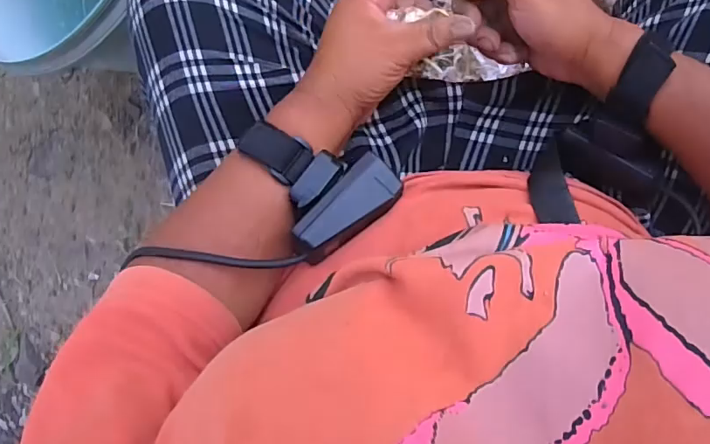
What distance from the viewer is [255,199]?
300 millimetres

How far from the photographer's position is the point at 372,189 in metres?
0.308

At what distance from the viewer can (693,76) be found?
26.1 cm

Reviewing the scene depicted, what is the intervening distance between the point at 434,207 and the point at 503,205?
40 millimetres

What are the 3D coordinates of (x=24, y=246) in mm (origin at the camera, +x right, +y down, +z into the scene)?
(-634, 65, 893)

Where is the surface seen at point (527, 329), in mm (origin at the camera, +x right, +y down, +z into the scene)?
(67, 44, 204)

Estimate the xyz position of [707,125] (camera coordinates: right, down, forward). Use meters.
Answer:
(0.200, -0.050, 0.255)

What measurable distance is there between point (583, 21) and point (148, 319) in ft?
0.983

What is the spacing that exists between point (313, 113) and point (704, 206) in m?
0.266

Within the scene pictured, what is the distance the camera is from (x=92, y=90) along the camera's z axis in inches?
32.52

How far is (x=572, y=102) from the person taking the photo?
0.373 metres

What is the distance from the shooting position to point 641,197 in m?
0.311

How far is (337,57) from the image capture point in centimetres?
31.4

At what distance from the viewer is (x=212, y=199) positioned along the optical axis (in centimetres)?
30.2

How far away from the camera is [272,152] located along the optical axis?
0.308 m
